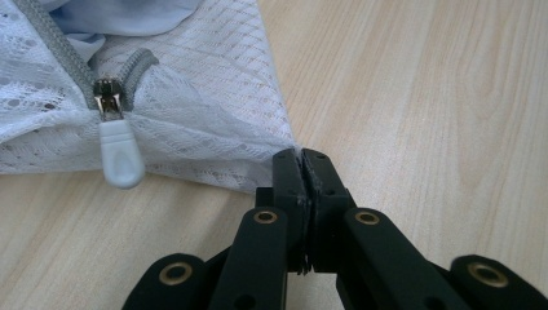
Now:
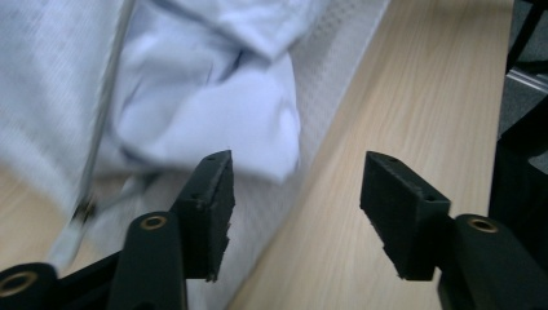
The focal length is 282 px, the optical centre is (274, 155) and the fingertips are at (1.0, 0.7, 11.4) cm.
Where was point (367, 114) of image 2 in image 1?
[439, 45]
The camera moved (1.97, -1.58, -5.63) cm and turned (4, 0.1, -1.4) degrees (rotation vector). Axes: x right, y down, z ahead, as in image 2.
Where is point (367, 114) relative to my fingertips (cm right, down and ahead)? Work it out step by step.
In image 1: (439, 45)
Lens distortion: small
Corrected for the turn = (439, 45) rotated by (-4, -0.1, 1.4) degrees = (437, 71)
Parallax in x = 437 - 367 = 70 px
Pixels from centre = 437 - 274 = 163 px
Depth = (focal length * move right - pixels from centre * move ahead) / parallax = (282 * 1.97 - 163 * (-5.63)) / 70 = (555.54 - (-917.69)) / 70 = 1473.23 / 70 = 21.0 cm
Right of the camera = (x - centre x) * depth / focal length = (367 - 274) * 21.0 / 282 = 6.9 cm
Down from the camera = (y - centre y) * depth / focal length = (114 - 155) * 21.0 / 282 = -3.1 cm
Offset = (right, down, depth) - fingertips = (6.9, -3.1, 21.0) - (1.0, 0.7, 11.4) = (5.9, -3.8, 9.6) cm
If I closed now, would that point be between the fingertips? no
